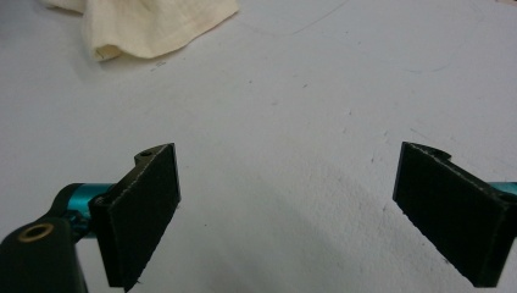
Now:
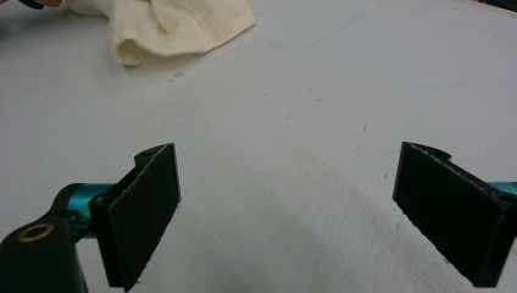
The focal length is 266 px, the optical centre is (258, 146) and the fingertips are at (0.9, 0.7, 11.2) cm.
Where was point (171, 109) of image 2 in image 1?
[153, 98]
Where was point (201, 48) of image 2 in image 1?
[183, 42]
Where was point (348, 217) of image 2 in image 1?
[334, 202]
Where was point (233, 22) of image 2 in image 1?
[215, 9]
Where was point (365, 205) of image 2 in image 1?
[351, 190]
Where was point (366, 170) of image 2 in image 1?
[352, 154]
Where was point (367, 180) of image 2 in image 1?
[354, 164]
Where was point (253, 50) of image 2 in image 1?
[236, 38]
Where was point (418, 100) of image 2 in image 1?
[405, 84]
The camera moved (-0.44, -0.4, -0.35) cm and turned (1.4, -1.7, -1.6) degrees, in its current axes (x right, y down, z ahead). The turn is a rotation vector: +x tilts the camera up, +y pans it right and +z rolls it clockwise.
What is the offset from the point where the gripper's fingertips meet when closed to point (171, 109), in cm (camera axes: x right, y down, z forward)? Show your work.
Match in image 1: (153, 98)
Lens distortion: small
Corrected for the turn = (153, 98) rotated by (-1.4, 1.7, 1.6) degrees = (164, 102)
Disparity in x = 164 - 171 = -7 px, too small to triangulate
Depth ≈ 20.8 cm
Right of the camera = (x - centre x) · depth / focal length = (171 - 258) · 20.8 / 266 = -6.8 cm
Down from the camera = (y - centre y) · depth / focal length = (109 - 146) · 20.8 / 266 = -2.9 cm
Offset = (right, down, depth) - fingertips = (-6.8, -2.9, 20.8) - (0.9, 0.7, 11.2) = (-7.7, -3.6, 9.6) cm
Would closing now pinch that exact spot? no
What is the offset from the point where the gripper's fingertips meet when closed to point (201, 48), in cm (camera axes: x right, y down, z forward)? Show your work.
Match in image 1: (183, 42)
Lens distortion: small
Corrected for the turn = (183, 42) rotated by (-1.4, 1.7, 1.6) degrees = (195, 48)
Disparity in x = 195 - 201 = -6 px, too small to triangulate
Depth ≈ 25.2 cm
Right of the camera = (x - centre x) · depth / focal length = (201 - 258) · 25.2 / 266 = -5.4 cm
Down from the camera = (y - centre y) · depth / focal length = (48 - 146) · 25.2 / 266 = -9.3 cm
Offset = (right, down, depth) - fingertips = (-5.4, -9.3, 25.2) - (0.9, 0.7, 11.2) = (-6.3, -10.0, 14.0) cm
Would closing now pinch that exact spot? no
